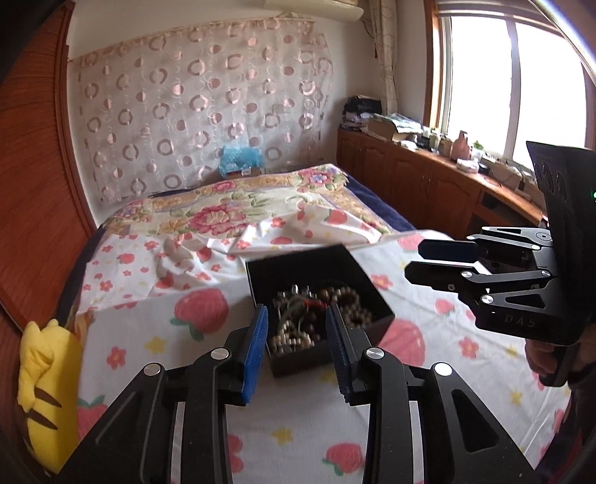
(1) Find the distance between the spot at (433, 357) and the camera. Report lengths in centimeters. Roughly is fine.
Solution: 22
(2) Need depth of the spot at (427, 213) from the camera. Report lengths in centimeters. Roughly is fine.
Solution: 135
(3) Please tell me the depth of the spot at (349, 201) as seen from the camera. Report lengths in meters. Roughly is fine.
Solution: 1.13
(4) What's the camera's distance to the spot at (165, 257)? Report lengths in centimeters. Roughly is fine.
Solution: 76
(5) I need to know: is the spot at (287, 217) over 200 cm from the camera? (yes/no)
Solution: no
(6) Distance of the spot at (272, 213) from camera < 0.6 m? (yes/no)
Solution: no
